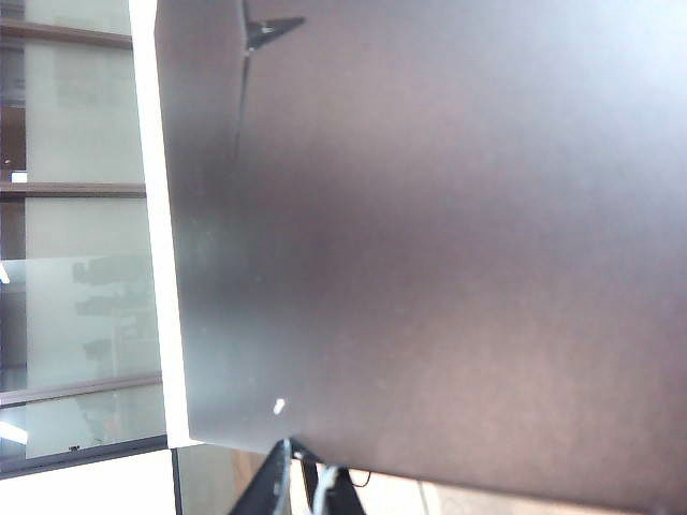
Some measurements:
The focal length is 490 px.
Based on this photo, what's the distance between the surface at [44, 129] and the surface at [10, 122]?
about 0.13 meters
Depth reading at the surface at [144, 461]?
about 1.08 meters
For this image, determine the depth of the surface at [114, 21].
about 2.34 meters
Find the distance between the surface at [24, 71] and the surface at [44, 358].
about 1.26 meters
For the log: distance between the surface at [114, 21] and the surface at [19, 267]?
about 1.24 meters
